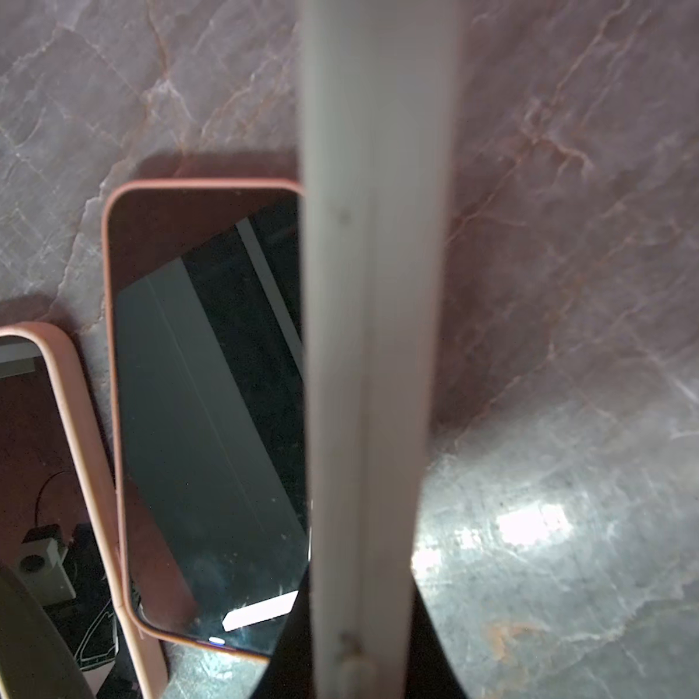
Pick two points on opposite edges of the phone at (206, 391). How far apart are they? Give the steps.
True span ≈ 15.7 cm
Edge pixels: (200, 180), (214, 649)
Span in pixels = √((214 − 200)² + (649 − 180)²) = 469 px
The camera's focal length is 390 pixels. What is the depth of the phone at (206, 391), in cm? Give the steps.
Depth = focal length × true span ÷ span in pixels = 390 × 15.7 ÷ 469 = 13.1 cm
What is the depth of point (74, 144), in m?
0.137
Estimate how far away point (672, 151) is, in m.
0.101
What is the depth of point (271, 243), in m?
0.121
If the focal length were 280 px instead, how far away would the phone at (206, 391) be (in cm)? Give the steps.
Depth = focal length × true span ÷ span in pixels = 280 × 15.7 ÷ 469 = 9.4 cm
